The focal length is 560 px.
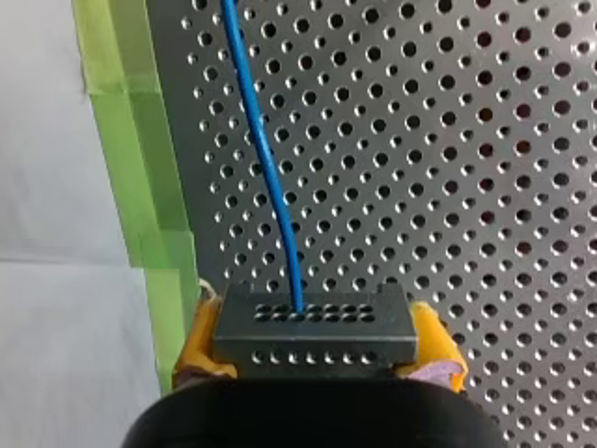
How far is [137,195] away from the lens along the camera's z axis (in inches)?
15.21

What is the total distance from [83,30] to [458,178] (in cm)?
25.1

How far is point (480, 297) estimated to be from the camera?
35.2cm

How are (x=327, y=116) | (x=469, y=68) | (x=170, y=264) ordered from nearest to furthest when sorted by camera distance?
(x=469, y=68), (x=327, y=116), (x=170, y=264)

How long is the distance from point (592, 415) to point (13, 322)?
0.430 metres

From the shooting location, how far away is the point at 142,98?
14.38 inches

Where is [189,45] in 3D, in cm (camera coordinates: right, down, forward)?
(-6.7, -10.9, 34.9)

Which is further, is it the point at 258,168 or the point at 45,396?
the point at 45,396

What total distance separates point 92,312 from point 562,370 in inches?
13.15

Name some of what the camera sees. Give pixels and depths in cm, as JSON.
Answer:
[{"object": "perforated table", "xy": [513, 187], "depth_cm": 32.9}]

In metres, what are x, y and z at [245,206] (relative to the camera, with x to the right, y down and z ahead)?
(-0.035, -0.012, 0.371)

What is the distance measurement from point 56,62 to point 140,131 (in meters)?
0.070

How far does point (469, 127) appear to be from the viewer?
32.5cm

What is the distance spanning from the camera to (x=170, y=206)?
0.383m

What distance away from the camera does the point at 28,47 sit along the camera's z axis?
374 millimetres

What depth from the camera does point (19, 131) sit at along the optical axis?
0.394m

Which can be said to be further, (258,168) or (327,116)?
(258,168)

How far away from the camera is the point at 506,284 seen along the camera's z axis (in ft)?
1.136
